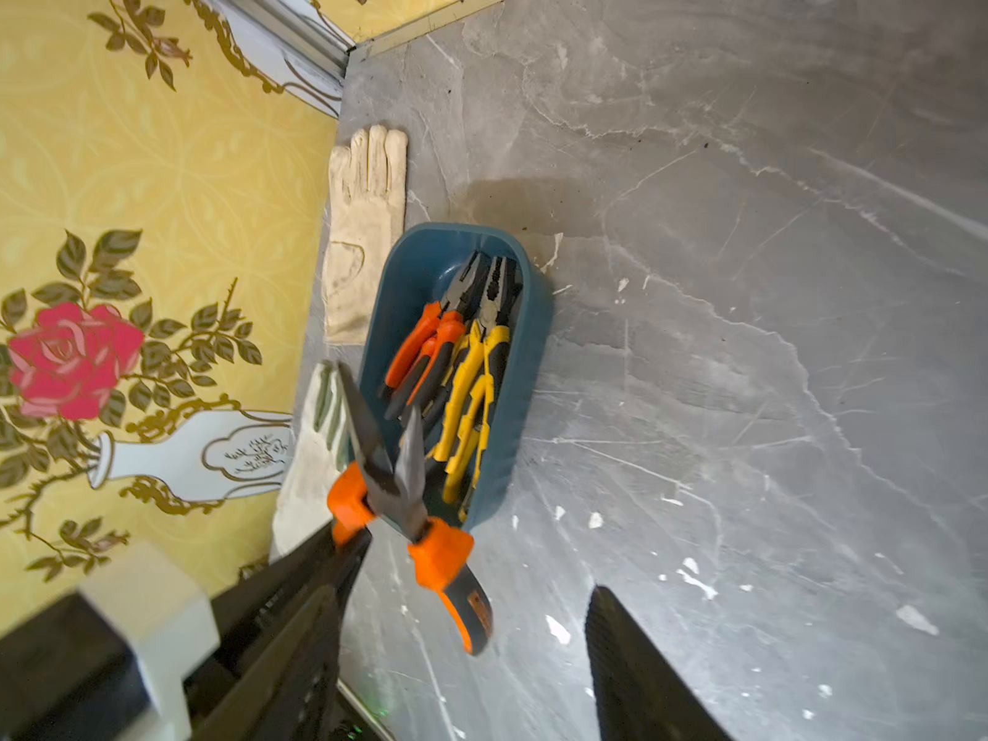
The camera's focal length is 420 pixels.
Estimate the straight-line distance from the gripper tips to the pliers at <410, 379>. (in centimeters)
28.7 cm

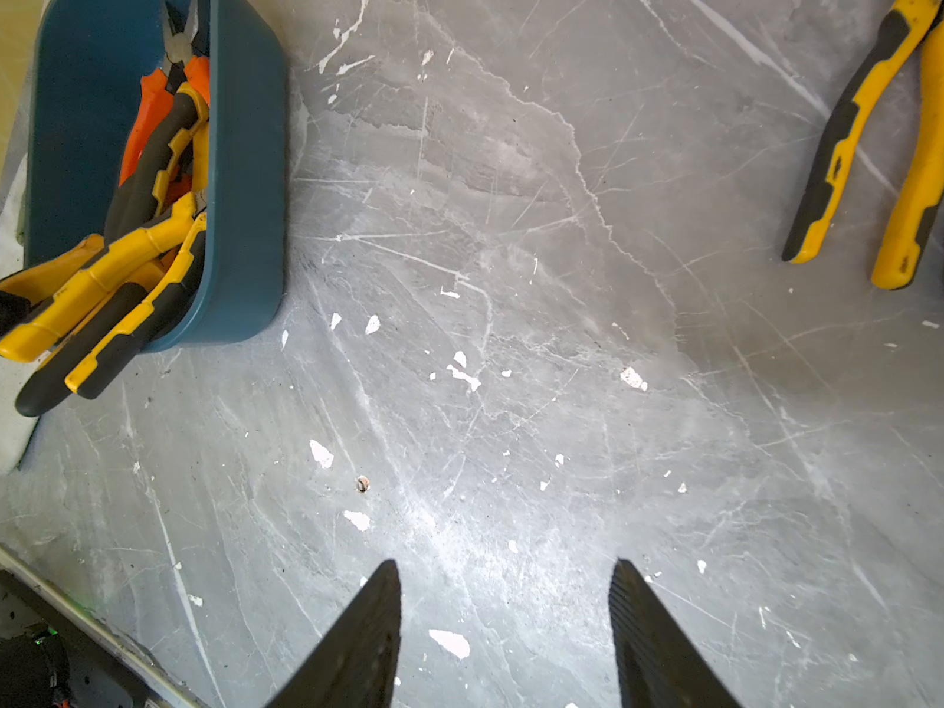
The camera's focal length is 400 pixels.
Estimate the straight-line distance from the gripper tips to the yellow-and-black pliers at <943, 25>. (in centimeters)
28.5 cm

